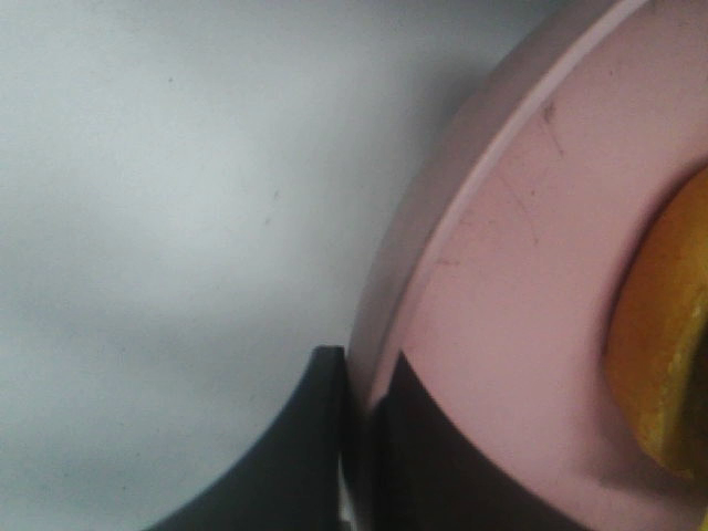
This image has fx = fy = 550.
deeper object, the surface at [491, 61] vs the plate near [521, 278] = surface at [491, 61]
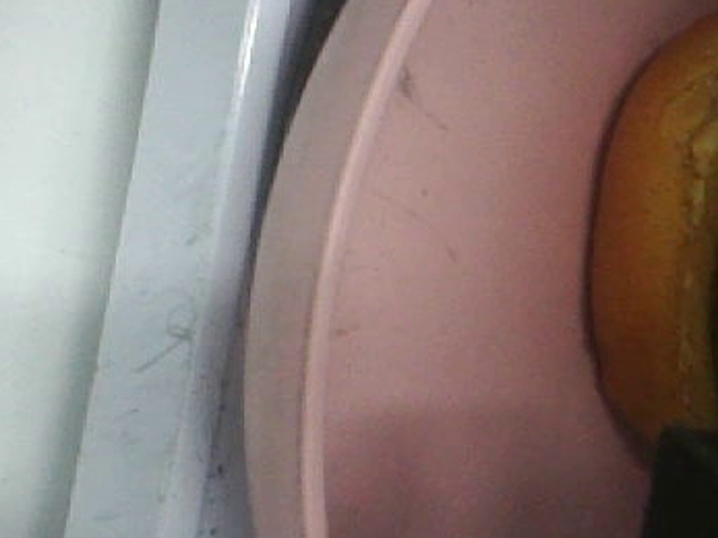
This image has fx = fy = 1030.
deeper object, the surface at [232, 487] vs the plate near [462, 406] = plate near [462, 406]
